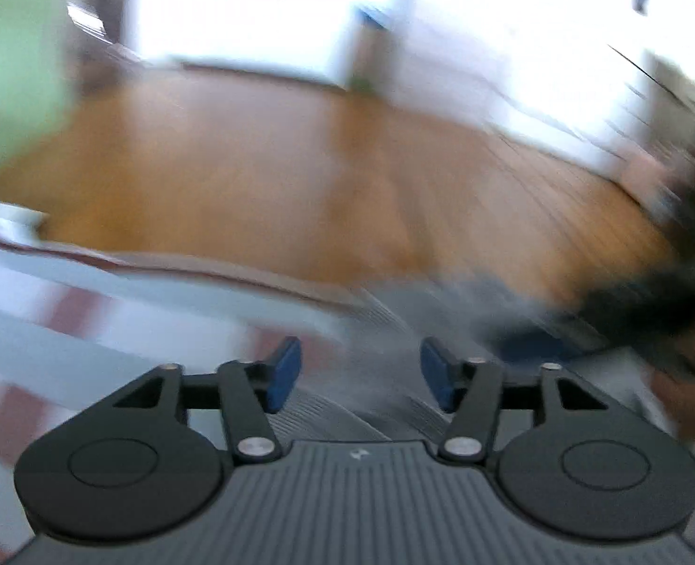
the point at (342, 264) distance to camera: 41.5 cm.
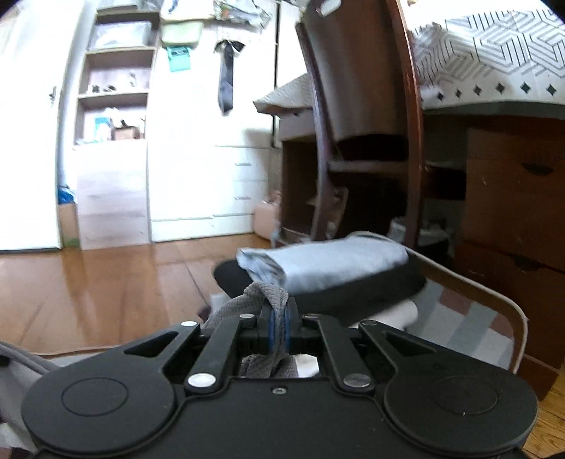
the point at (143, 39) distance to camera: 115.2 cm.
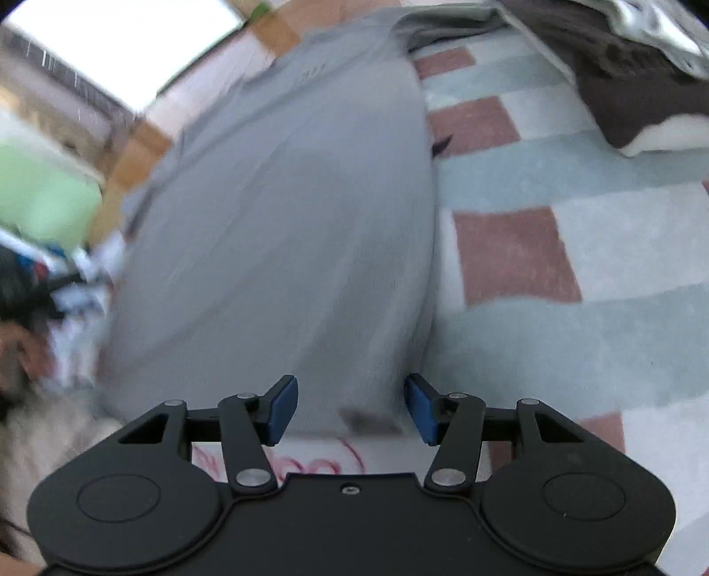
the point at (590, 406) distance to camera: 11.6 cm.
